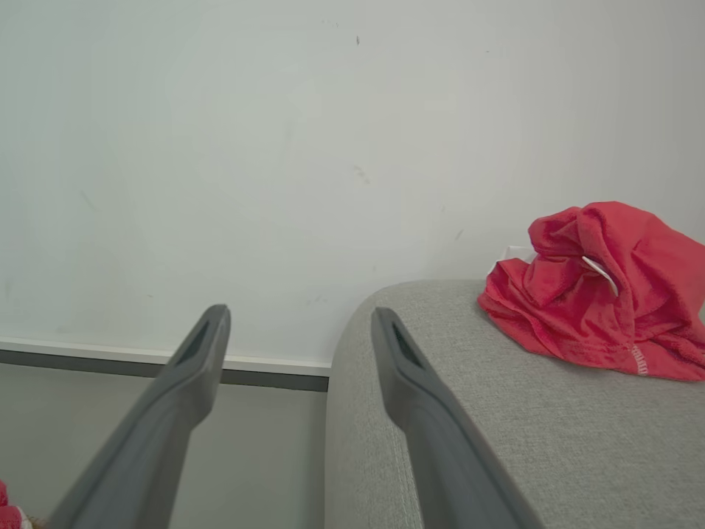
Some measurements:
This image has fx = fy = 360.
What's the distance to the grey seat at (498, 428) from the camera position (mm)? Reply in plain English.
Estimated at 246mm.
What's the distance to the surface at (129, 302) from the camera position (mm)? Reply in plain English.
Estimated at 603mm.
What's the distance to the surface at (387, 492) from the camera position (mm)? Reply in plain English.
Estimated at 229mm.
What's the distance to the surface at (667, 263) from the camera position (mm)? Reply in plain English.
Estimated at 302mm.
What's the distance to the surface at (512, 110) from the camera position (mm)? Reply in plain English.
Estimated at 509mm.
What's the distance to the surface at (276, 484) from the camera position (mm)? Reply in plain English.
Estimated at 524mm.
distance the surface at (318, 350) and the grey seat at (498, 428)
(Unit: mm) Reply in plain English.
Roughly 457mm in a straight line.
